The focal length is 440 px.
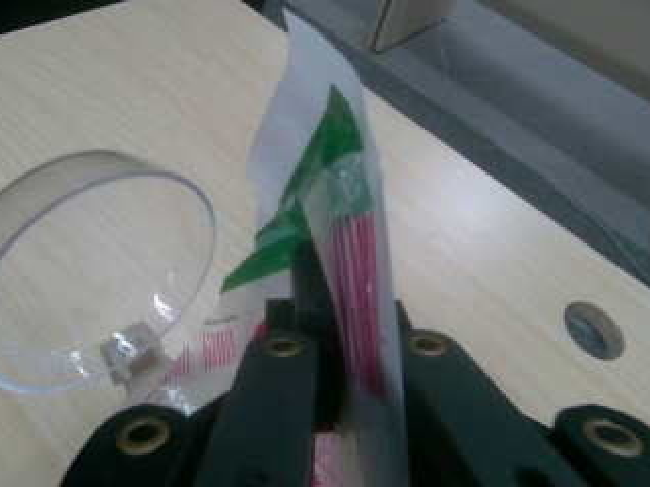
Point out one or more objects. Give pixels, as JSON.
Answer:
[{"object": "clear round lid", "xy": [86, 270]}]

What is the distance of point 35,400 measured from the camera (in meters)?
0.23

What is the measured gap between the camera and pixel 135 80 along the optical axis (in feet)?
1.27

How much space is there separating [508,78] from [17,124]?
1.91 metres

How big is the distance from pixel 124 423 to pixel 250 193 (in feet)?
1.00

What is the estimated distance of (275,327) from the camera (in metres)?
0.09

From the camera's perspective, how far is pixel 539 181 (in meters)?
1.52

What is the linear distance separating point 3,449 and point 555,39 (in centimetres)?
163.2

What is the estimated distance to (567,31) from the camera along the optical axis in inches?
53.58

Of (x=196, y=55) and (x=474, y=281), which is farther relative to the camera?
(x=196, y=55)

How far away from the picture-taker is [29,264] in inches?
10.52

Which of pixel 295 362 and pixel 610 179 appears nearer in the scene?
pixel 295 362

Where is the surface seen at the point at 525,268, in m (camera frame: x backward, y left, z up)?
(-0.381, -0.164, -0.021)

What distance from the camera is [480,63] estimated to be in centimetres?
186.8

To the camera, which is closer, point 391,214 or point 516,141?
point 391,214

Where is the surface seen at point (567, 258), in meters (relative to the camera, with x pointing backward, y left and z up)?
(-0.401, -0.209, -0.013)

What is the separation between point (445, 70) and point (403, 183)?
1.56 meters

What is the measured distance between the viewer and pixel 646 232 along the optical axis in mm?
1500
